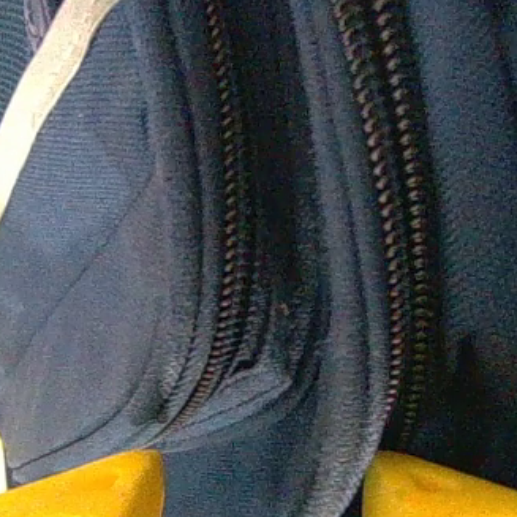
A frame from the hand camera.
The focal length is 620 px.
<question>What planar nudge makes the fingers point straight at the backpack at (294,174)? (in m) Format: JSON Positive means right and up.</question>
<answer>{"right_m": 0.004, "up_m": 0.045}</answer>
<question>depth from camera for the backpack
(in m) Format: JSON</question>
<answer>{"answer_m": 0.084}</answer>
